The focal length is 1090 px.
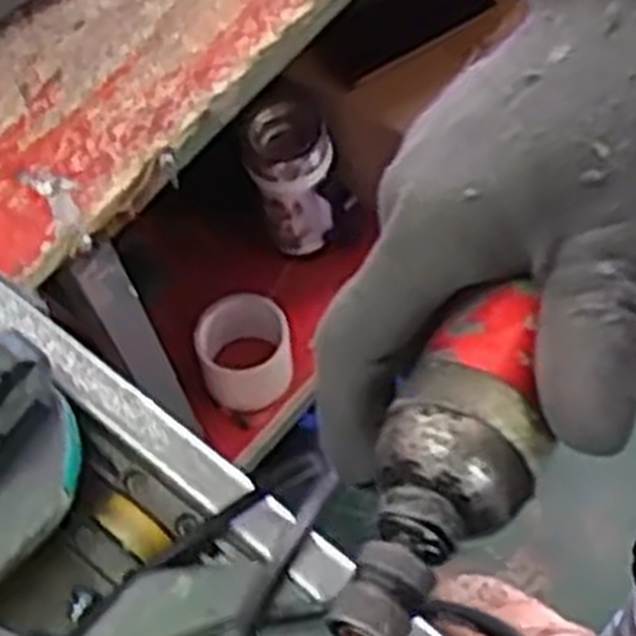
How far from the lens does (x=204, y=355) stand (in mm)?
1043

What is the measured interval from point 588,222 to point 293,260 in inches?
34.11

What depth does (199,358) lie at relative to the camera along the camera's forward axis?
41.17 inches

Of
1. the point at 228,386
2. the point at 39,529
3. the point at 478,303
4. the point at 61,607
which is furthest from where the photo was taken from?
the point at 228,386

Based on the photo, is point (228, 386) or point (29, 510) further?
point (228, 386)

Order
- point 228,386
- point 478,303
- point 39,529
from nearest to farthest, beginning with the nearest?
point 478,303, point 39,529, point 228,386

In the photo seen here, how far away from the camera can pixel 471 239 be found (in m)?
0.263

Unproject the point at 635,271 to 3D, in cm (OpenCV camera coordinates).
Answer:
(7.3, -1.0, 25.2)

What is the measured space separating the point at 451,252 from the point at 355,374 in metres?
0.039

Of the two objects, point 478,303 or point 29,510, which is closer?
point 478,303

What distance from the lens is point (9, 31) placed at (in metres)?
0.636

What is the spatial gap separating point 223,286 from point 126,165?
19.52 inches

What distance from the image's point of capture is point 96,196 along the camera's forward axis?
23.34 inches

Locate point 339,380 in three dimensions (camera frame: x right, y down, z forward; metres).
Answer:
(0.006, 0.016, 0.277)

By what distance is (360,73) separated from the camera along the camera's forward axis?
3.394 ft

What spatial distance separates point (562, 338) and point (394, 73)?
81.3 cm

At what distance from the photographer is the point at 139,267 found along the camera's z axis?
1.032m

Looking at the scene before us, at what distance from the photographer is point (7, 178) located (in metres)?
0.597

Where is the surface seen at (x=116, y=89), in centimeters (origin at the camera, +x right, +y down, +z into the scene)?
(-11.1, -12.5, 62.3)

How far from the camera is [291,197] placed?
1.025m

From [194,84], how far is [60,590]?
284mm
